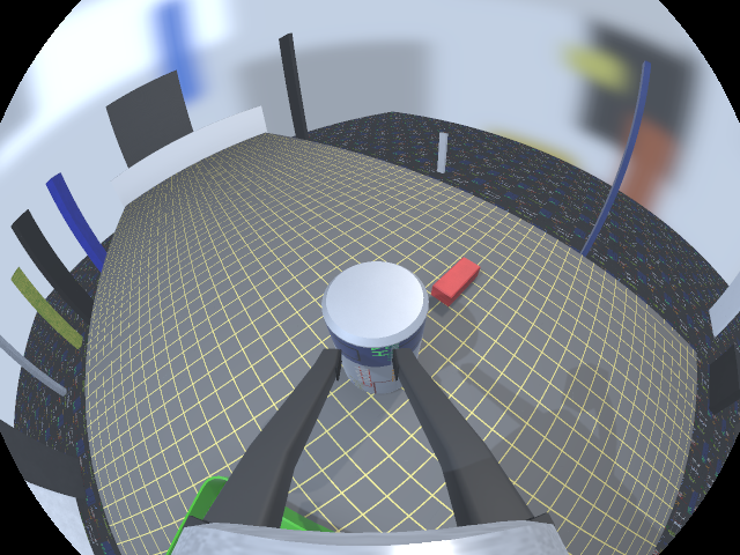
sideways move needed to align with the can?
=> 0.2 in right, approximately.
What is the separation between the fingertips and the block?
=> Around 7.3 in, I'd say.
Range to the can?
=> The camera is 6.0 in from the can.
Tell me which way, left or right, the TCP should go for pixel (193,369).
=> Confirmed: left.
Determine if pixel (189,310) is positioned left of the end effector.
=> yes
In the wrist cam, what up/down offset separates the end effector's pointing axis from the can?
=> Target offset 0.6 in up.
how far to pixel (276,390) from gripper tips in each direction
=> Estimate: 3.7 in left, 3.5 in down and 2.9 in forward.
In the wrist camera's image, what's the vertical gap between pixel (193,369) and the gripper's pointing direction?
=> Target offset 3.5 in down.
